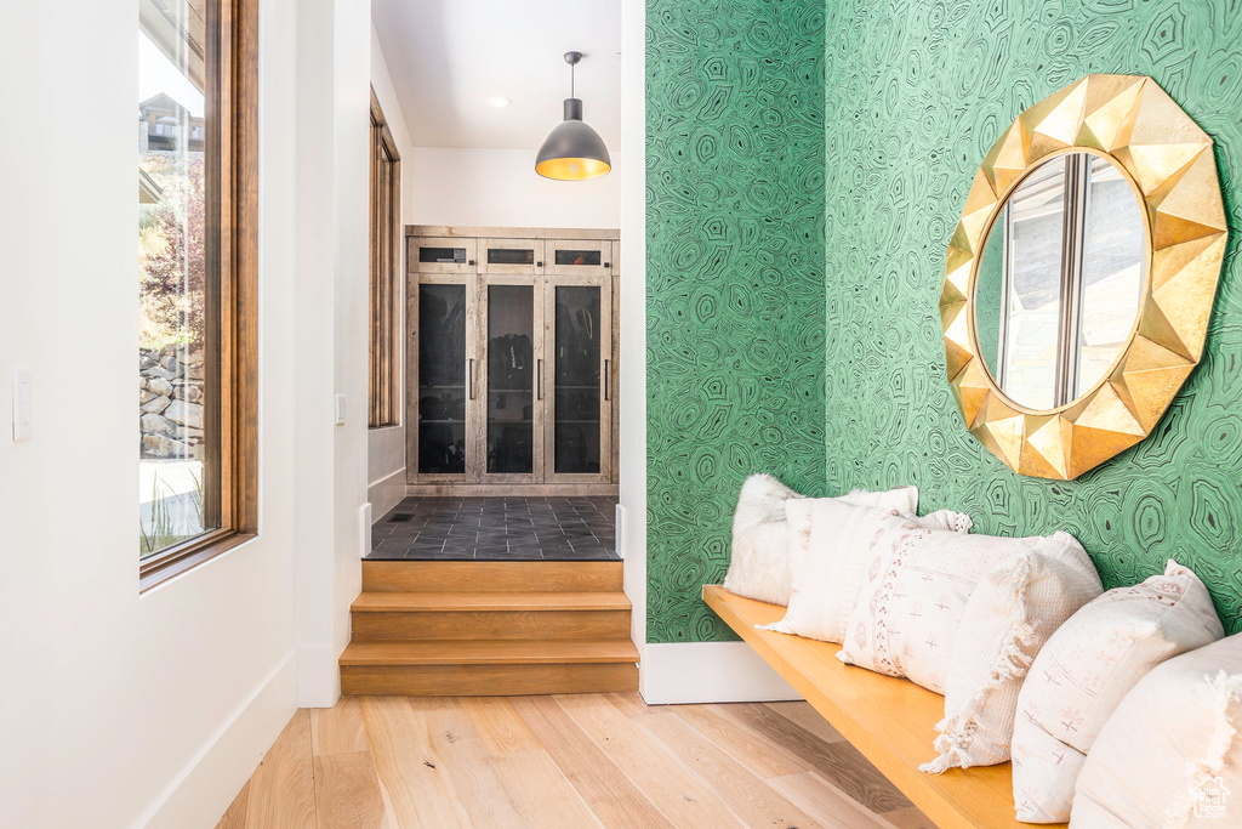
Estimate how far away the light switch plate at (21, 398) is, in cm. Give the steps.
Edges: (22, 366), (21, 441)
Actual size ≈ 10.9 cm
Size in pixels = √((22 - 21)² + (441 - 366)²) = 75 px
Focal length ≈ 750 px
Distance from the camera = focal length · actual size / size in pixels = 750 · 10.9 / 75 = 109.0 cm
